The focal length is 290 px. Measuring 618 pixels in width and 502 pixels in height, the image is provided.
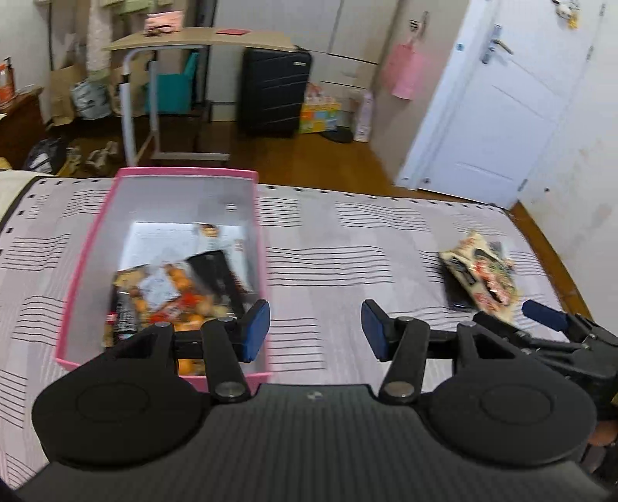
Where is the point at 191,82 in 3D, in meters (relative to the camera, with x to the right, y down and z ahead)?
(-0.633, -0.816, 1.259)

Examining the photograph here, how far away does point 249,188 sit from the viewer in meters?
0.411

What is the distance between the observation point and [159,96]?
42.74 inches

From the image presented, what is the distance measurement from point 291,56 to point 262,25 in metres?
0.306

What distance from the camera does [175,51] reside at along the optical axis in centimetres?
126.9

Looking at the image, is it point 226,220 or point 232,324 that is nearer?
point 232,324

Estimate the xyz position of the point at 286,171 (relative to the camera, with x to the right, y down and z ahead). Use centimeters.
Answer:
(-12.9, -32.9, 140.4)

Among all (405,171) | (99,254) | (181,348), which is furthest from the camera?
(405,171)

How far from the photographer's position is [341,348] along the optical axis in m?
0.356

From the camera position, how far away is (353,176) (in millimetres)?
1511

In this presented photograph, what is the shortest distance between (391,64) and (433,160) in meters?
0.600

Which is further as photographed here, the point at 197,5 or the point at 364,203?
the point at 197,5

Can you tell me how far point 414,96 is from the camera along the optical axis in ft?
4.257

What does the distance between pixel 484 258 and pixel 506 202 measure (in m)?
1.654

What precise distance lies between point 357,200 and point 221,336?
1.762ft

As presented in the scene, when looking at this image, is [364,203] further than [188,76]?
No

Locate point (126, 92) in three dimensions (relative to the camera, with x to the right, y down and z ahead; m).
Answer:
(-0.578, -0.452, 0.673)

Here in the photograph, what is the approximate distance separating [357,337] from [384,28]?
1.811 meters

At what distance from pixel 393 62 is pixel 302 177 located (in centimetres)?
85.0

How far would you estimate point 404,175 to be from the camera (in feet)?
4.871

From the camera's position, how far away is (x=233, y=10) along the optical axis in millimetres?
1125

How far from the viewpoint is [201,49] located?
1.259 m

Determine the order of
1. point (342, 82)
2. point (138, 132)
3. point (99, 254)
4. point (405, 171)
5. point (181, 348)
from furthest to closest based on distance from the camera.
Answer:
point (342, 82)
point (405, 171)
point (138, 132)
point (99, 254)
point (181, 348)
